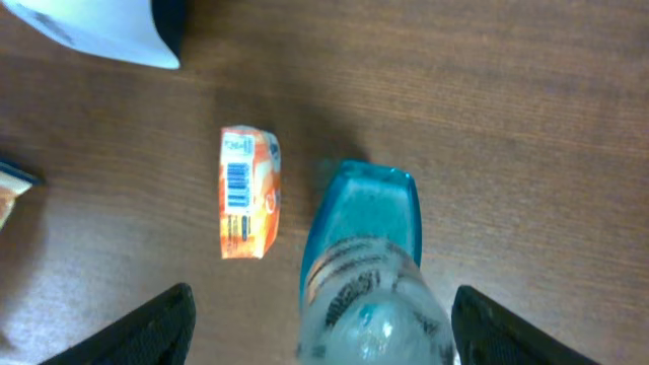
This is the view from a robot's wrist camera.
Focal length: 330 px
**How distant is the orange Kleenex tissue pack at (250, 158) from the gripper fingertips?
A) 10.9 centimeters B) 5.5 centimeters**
A

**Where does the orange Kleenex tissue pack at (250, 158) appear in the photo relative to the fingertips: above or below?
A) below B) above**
B

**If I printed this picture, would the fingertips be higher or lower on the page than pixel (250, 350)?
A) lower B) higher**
B

